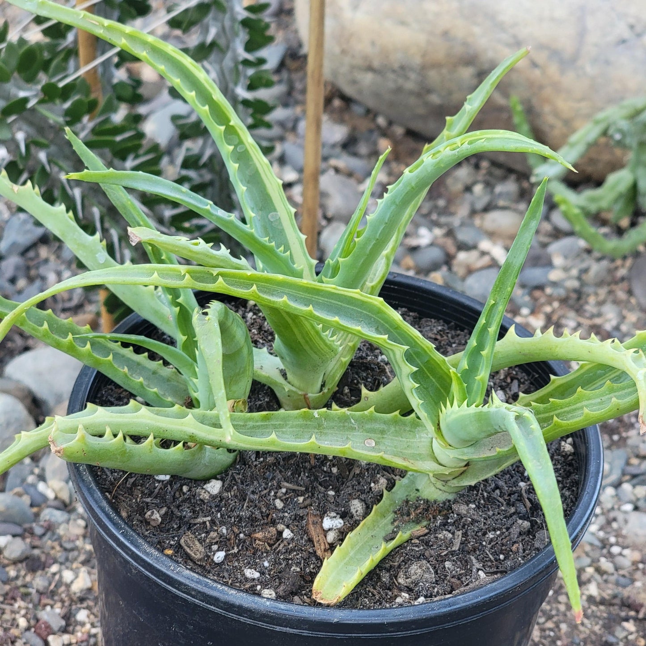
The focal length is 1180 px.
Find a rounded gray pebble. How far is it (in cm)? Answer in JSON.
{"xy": [416, 575], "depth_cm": 47.7}
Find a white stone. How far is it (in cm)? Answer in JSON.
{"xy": [45, 374], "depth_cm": 75.1}
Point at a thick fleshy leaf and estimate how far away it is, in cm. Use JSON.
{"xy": [375, 537], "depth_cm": 47.8}
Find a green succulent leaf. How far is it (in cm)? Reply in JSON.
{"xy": [255, 432], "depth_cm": 46.0}
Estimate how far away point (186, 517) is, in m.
0.498
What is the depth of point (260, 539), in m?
0.492
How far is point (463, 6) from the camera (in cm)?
90.8
